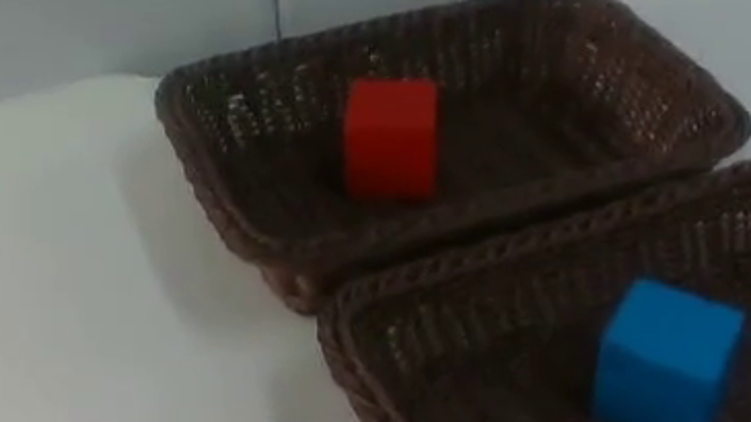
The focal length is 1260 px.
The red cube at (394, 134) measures 52 millimetres across.
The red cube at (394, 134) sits 682 millimetres from the camera.
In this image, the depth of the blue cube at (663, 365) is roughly 544 millimetres.
